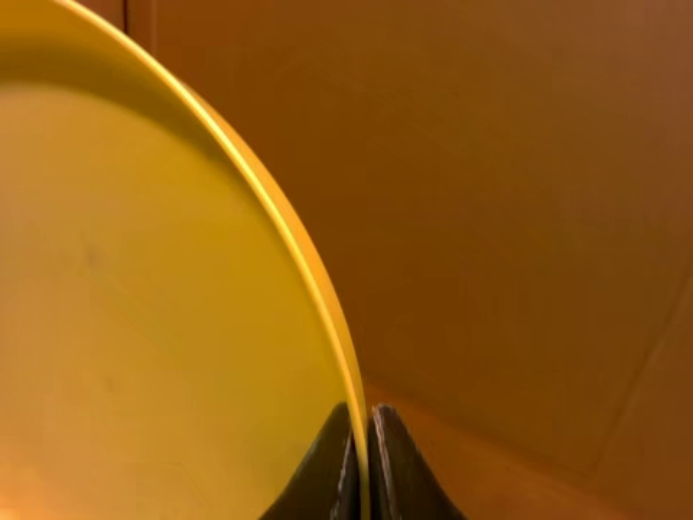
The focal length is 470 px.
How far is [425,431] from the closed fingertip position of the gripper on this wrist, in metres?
0.389

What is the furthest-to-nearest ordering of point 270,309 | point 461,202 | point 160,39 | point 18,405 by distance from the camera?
point 160,39
point 461,202
point 18,405
point 270,309

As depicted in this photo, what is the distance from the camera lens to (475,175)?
0.393 m

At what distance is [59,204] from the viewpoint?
0.123 metres

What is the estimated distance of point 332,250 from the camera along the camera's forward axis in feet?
1.615

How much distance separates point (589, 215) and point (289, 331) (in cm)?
32.5

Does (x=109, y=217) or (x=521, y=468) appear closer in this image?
(x=109, y=217)

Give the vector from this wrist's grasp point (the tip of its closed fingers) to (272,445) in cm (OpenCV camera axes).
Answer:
(-2.1, 1.1, 2.0)

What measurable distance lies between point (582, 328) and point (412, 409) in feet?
0.611

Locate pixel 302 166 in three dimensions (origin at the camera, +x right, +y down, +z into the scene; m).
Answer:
(-0.044, -0.094, 0.475)

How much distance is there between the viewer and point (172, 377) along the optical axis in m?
0.123

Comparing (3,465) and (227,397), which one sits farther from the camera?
(3,465)

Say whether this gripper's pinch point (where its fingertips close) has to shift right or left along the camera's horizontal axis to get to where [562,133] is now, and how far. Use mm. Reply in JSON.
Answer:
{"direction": "right", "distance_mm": 162}

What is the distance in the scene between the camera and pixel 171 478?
4.98 inches

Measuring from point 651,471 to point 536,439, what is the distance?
0.316 feet

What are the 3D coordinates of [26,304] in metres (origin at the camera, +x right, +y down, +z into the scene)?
(-0.088, 0.012, 0.132)

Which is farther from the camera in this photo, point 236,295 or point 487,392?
point 487,392

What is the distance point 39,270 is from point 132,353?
34mm

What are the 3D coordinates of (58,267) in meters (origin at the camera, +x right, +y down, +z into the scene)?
(-0.077, 0.002, 0.127)

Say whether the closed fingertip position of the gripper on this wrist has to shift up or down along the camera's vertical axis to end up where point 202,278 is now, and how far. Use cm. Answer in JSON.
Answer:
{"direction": "up", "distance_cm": 3.0}

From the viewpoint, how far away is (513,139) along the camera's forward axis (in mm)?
369

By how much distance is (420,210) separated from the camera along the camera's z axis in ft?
1.406

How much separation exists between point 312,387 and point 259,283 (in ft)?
0.090

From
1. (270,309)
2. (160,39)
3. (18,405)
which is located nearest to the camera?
(270,309)

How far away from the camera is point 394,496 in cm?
5.9

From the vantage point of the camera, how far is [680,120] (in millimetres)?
312

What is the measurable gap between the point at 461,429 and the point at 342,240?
22.3 centimetres
